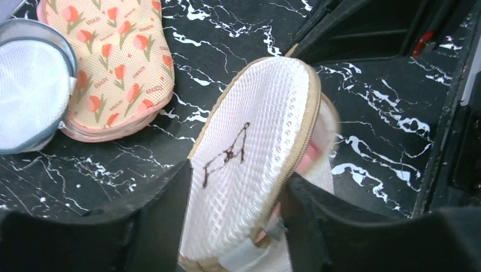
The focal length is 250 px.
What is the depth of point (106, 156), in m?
0.34
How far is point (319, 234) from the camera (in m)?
0.07
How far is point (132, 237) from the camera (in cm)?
6.9
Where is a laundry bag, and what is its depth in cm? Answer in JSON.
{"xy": [37, 56], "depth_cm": 32.7}
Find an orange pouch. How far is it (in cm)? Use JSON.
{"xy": [110, 28], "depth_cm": 38.1}
